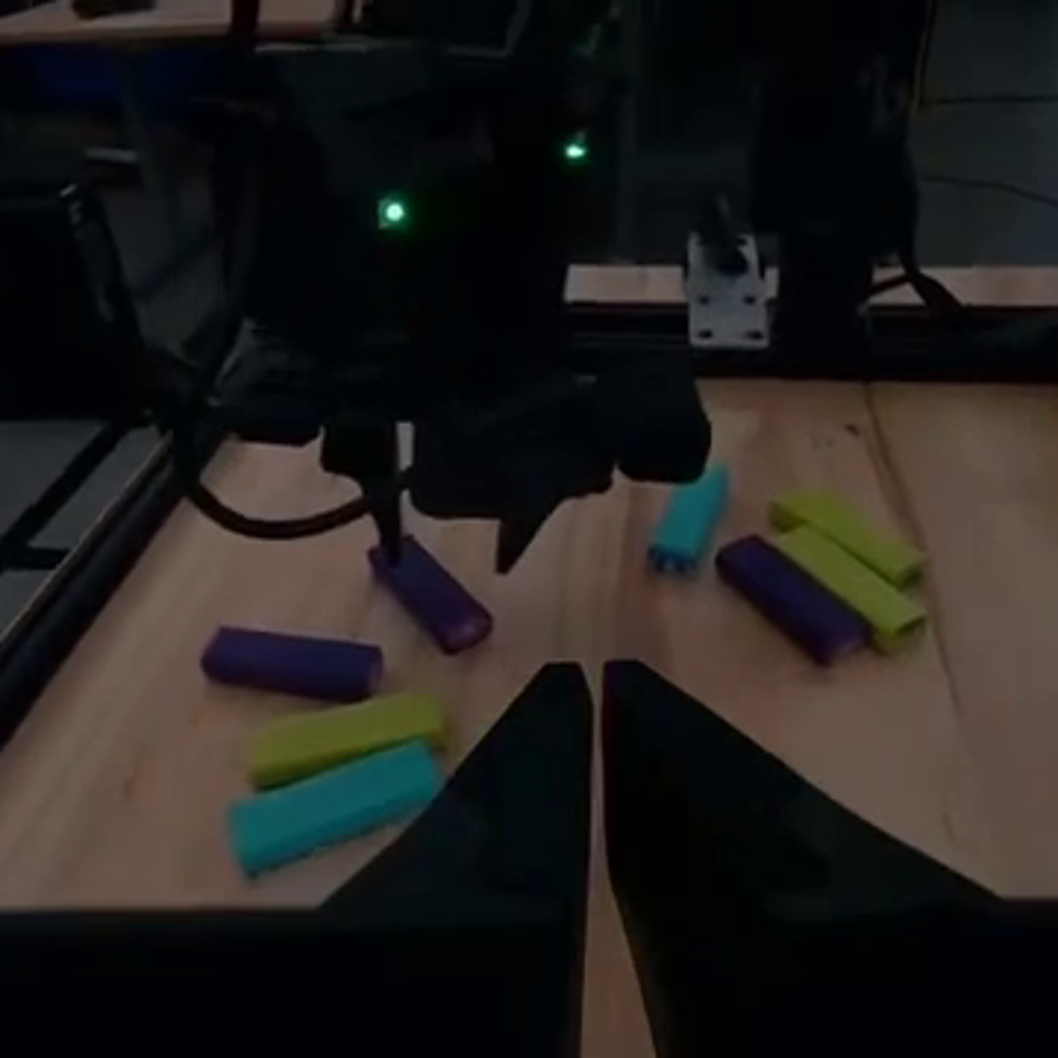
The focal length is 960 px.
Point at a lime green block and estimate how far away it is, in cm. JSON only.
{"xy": [304, 745], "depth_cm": 36.3}
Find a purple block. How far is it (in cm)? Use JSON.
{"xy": [330, 671], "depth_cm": 39.5}
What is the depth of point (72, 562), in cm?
45.3
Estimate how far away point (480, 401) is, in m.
0.312
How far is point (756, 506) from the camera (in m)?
0.490
